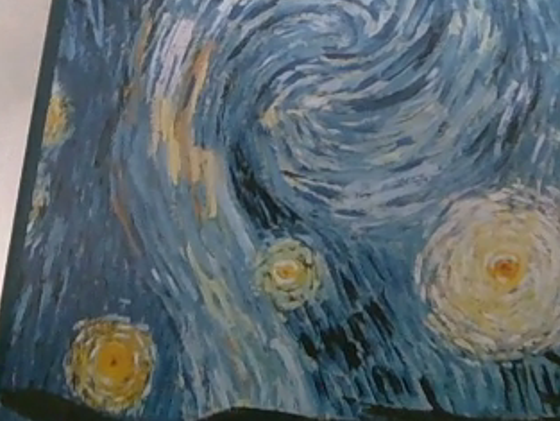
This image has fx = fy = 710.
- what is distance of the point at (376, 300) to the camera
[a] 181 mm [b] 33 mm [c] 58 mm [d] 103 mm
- d
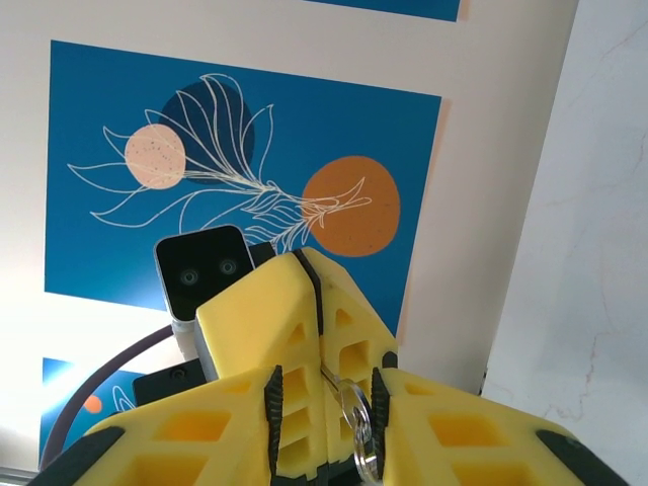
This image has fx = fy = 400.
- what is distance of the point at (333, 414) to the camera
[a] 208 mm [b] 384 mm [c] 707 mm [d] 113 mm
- d
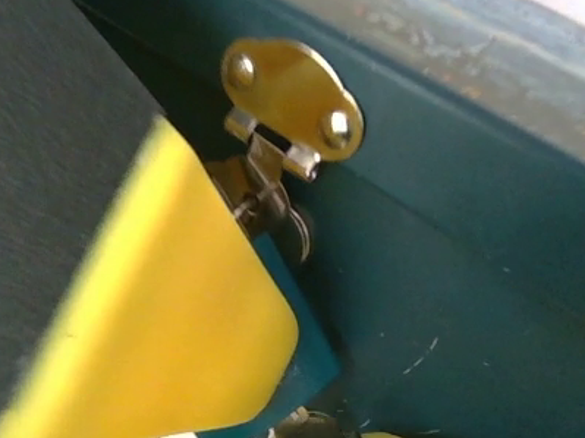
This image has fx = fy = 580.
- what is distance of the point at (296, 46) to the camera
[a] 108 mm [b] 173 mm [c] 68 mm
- c
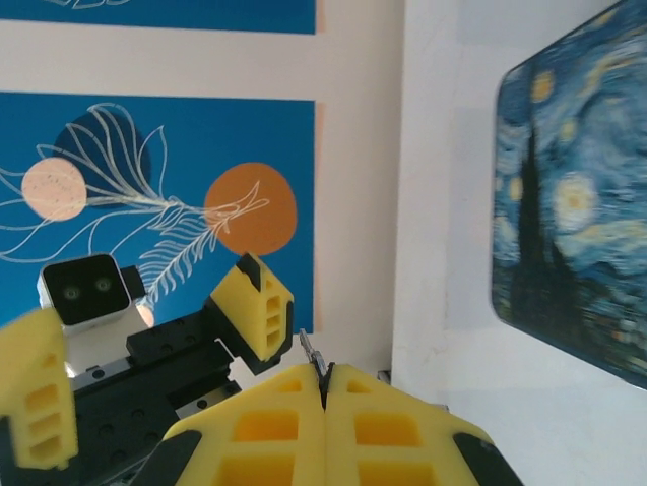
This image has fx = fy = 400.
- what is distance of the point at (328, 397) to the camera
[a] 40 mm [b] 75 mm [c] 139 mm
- b
